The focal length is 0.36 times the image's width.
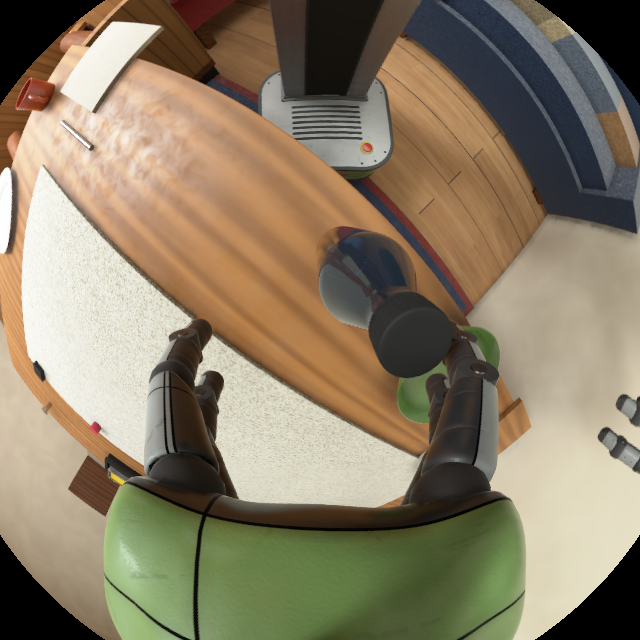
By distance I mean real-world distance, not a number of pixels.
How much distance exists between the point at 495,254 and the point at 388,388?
1199 mm

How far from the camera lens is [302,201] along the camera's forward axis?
0.25 m

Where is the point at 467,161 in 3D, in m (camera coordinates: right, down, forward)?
(0.748, -0.804, 0.816)

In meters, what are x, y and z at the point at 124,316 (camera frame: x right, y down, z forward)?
(-0.322, -0.006, 0.288)

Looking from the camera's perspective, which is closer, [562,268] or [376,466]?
[376,466]

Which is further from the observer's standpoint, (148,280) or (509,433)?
(509,433)

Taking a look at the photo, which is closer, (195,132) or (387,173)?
(195,132)

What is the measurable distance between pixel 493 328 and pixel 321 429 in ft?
3.45

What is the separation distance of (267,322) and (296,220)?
140 mm

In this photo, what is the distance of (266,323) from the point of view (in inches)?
12.34

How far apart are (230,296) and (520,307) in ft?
4.12

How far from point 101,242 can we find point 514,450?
123.6 centimetres

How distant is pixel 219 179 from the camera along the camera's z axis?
231 millimetres

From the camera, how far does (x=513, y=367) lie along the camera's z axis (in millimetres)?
742

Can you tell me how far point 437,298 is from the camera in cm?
30.5

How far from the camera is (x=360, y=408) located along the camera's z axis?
0.39 metres

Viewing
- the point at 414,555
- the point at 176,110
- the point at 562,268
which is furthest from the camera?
the point at 562,268

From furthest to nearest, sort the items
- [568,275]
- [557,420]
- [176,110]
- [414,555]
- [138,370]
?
[568,275], [557,420], [138,370], [176,110], [414,555]

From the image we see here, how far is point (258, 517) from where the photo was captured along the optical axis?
1.00 inches

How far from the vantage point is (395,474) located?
490 millimetres

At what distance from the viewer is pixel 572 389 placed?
0.45 m

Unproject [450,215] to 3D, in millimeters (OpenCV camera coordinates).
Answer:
(646, -517, 944)

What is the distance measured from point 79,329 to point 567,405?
140.7 cm
